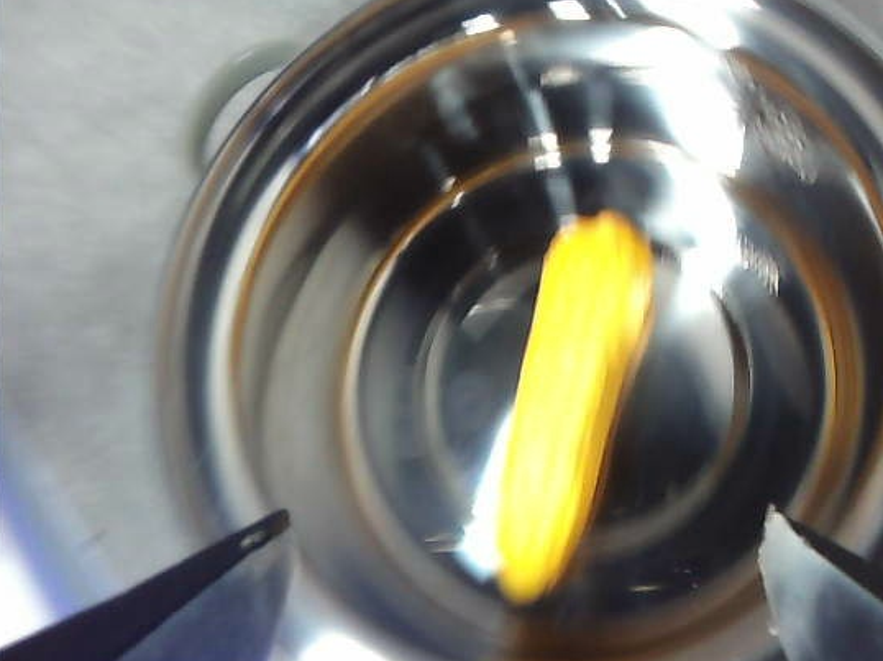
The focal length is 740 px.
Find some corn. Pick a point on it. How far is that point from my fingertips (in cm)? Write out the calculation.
Where the fingertips would meet: pixel (529, 529), depth ≈ 13.4 cm
Corn: pixel (575, 396), depth ≈ 24.7 cm
Ahead = object depth - fingertip depth = 24.7 - 13.4 = 11.3 cm
Right of the fingertips ≈ 1.5 cm
Down from the fingertips ≈ -2.3 cm
Total distance = √(ahead² + right² + down²) = √(11.3² + 1.5² + (-2.3)²) = 11.6 cm
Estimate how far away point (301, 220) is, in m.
0.251
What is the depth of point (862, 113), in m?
0.211
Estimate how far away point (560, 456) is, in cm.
24.4
